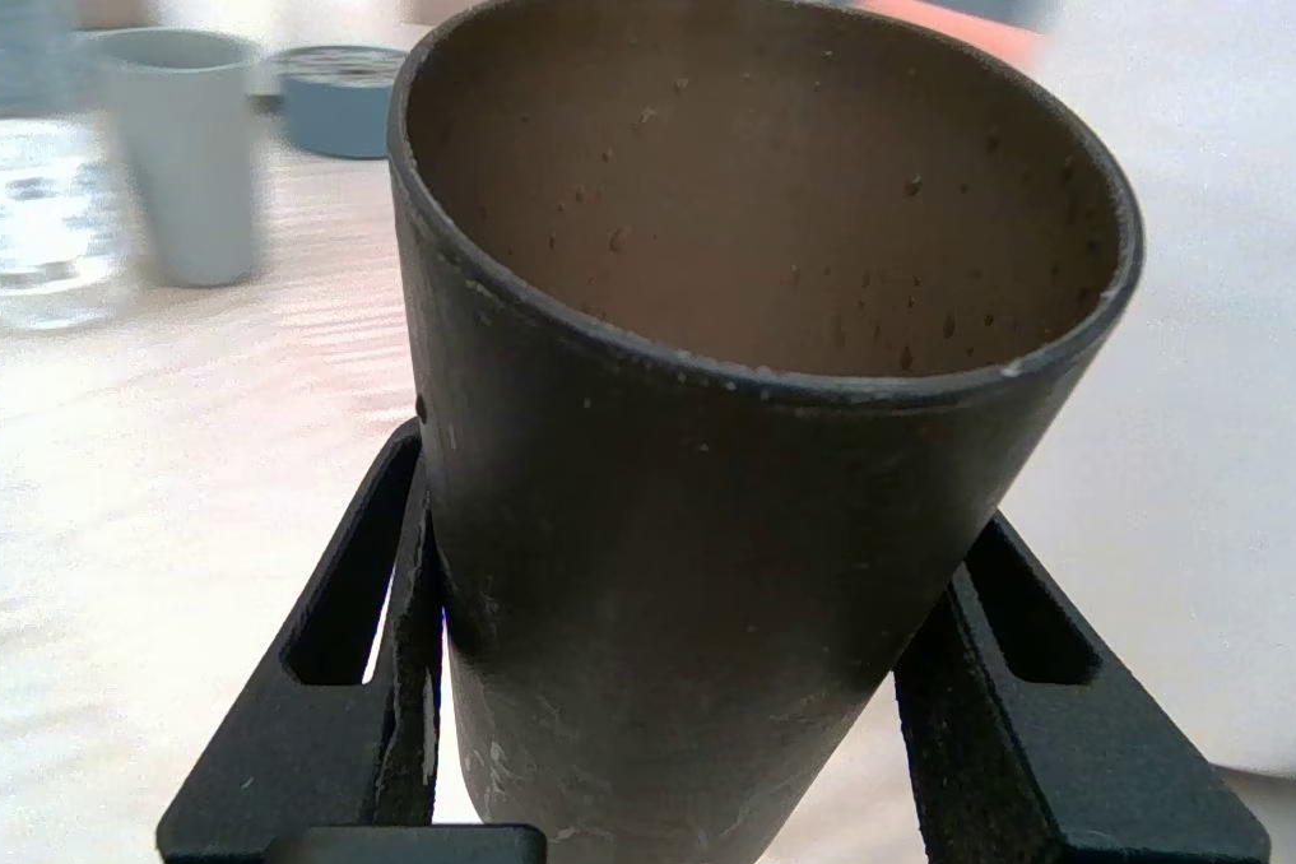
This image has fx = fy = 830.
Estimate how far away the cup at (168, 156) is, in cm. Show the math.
Physical size ≈ 6.3 cm
Opposite edges: (122, 157), (254, 156)
Apparent size = sqrt((254 - 122)^2 + (157 - 156)^2) = 132 px
Depth = focal length * physical size / apparent size = 830 * 6.3 / 132 = 39.6 cm
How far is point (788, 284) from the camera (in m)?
0.154
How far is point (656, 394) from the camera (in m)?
0.073
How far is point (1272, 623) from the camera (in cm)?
22.8
